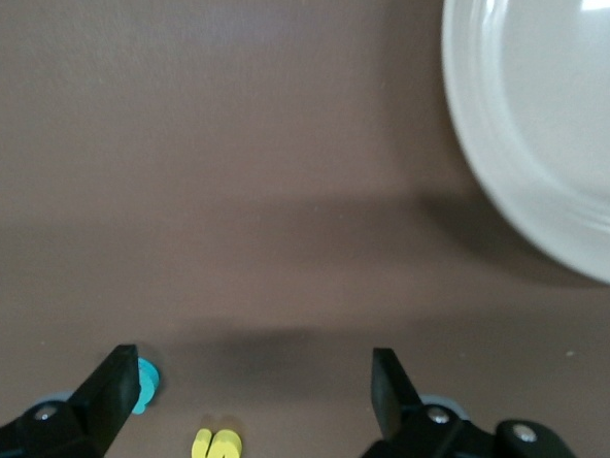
Q: Quick sanity check: is the plate at [528, 25] closer than 11 centimetres to the end effector tips? Reply YES or NO.
A: NO
